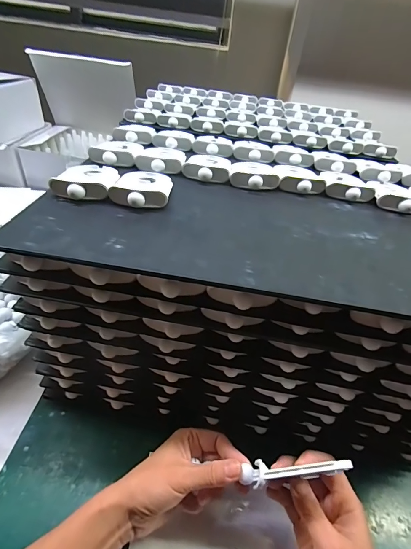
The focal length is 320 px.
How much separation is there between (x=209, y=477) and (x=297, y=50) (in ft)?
4.05

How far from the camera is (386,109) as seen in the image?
1218 millimetres

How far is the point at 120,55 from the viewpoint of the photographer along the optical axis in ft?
4.68

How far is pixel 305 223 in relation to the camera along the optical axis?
32.8 cm

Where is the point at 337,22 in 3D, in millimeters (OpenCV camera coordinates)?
(449, -858, 1082)

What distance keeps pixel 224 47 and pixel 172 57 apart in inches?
9.78

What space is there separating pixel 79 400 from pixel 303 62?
134.7 cm

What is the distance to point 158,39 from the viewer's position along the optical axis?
4.674ft

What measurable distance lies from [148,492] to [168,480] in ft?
0.06

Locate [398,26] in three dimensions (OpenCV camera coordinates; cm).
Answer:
(63.6, -81.6, 104.5)

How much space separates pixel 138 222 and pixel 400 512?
1.379 feet

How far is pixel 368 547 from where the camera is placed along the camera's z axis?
0.858 ft

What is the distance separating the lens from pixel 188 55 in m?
1.44

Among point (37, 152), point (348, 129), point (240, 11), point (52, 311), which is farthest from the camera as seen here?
point (240, 11)

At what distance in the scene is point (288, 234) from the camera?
1.002ft

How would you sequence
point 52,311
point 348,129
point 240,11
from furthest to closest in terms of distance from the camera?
point 240,11 → point 348,129 → point 52,311

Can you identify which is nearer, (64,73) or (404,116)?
(64,73)

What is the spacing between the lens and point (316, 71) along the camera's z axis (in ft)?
3.93

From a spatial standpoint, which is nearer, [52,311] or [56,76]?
[52,311]

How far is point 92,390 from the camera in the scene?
16.45 inches

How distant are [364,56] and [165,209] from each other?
124.1cm

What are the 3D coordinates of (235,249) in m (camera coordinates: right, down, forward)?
(0.026, -0.022, 0.274)

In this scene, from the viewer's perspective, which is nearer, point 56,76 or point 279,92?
point 56,76
